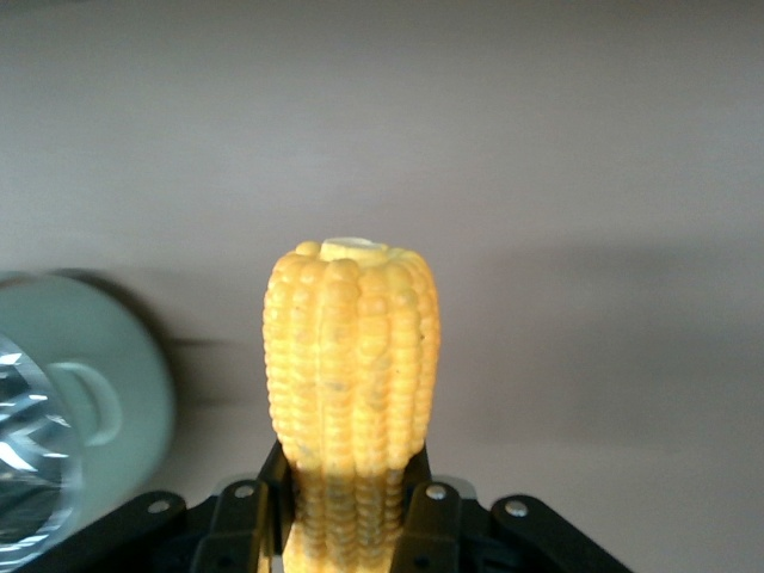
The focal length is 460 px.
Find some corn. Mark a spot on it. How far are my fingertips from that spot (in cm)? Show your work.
Where the fingertips would meet: at (354, 456), depth ≈ 16.4 cm
Corn: at (351, 322), depth ≈ 11.4 cm
Forward = object depth - fingertip depth = 11.4 - 16.4 = -5.0 cm
Right of the fingertips ≈ 0.3 cm
Down from the fingertips ≈ -5.1 cm
Straight-line distance = √(forward² + right² + down²) = √((-5.0)² + 0.3² + (-5.1)²) = 7.1 cm
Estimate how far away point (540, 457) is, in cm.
42.4
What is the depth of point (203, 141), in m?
0.426
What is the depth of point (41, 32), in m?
0.437
